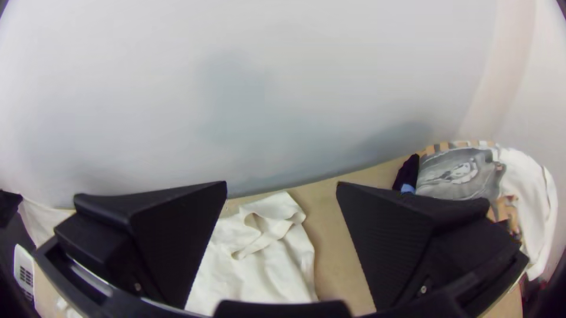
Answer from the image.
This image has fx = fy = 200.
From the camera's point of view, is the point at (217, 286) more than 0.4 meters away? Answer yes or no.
no
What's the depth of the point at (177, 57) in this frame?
It's roughly 0.203 meters from the lens.
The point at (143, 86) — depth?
Close to 0.210 meters.
